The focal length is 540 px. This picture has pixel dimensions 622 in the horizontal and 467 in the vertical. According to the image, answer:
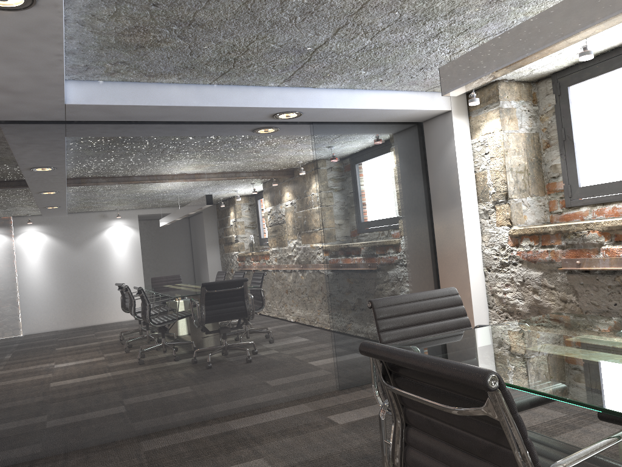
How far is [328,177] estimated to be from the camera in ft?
13.3

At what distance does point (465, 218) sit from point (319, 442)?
2.03 meters

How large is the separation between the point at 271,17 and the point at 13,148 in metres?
1.85

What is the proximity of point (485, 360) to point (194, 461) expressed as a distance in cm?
195

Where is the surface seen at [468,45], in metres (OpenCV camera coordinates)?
(0.91, -1.08, 3.10)

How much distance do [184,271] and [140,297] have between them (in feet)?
1.09

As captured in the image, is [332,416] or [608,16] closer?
[608,16]

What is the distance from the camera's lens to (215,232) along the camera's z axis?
3713 millimetres

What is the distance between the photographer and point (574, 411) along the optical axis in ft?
10.1

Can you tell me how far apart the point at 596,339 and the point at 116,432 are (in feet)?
9.35

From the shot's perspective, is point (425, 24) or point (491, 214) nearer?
point (425, 24)

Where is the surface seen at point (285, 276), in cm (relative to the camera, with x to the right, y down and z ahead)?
(-19, 31, 390)

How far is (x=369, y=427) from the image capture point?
315 centimetres

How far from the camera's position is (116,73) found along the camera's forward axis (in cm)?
298

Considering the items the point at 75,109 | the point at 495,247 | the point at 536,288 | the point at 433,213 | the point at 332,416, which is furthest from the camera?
the point at 433,213

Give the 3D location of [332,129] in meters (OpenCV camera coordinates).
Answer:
(0.16, -0.79, 4.11)

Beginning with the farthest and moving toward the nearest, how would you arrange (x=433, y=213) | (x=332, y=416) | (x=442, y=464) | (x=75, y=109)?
(x=433, y=213)
(x=332, y=416)
(x=75, y=109)
(x=442, y=464)

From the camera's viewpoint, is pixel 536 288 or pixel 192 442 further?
pixel 536 288

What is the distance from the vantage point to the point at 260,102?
3.47 m

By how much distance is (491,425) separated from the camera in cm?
110

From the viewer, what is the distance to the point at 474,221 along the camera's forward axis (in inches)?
163

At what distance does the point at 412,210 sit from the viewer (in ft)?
14.3

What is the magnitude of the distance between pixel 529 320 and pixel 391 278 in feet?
6.89
